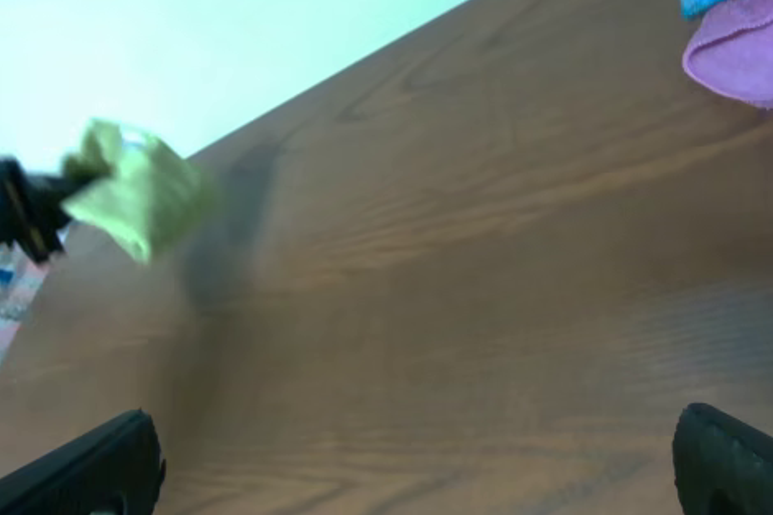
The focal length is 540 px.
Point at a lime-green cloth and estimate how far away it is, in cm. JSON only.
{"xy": [145, 201], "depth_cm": 50.5}
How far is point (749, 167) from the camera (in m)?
0.328
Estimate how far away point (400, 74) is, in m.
0.623
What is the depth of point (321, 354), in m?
0.460
